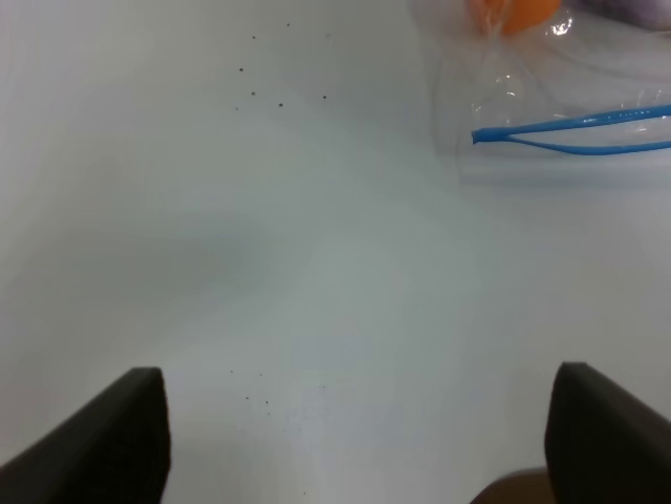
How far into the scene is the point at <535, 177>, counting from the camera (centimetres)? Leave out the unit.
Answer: 34
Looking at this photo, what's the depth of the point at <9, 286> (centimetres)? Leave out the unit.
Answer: 32
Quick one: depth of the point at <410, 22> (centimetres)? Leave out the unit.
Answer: 36
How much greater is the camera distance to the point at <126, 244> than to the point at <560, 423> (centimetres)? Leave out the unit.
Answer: 21
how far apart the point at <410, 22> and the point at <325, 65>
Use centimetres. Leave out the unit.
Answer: 5
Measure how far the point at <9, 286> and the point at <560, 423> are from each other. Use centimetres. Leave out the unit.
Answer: 29
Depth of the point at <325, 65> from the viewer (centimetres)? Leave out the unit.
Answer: 36
